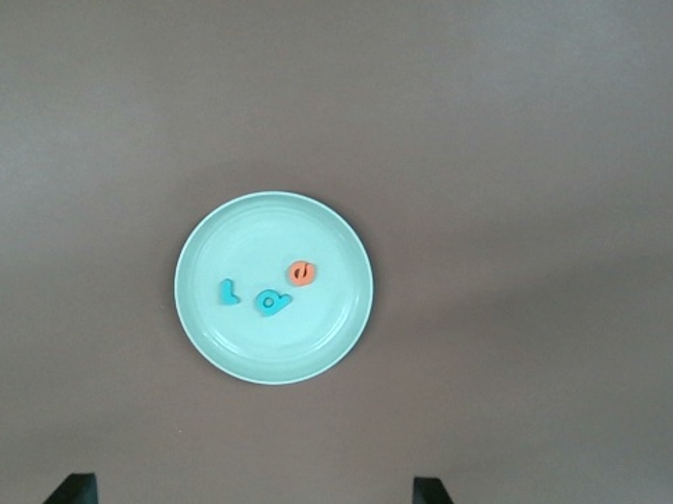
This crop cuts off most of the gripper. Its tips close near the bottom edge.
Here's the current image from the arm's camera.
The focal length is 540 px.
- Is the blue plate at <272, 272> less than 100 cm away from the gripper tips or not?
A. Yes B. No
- A
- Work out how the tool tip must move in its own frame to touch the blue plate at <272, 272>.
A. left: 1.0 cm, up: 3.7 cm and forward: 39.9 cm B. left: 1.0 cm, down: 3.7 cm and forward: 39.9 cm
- A
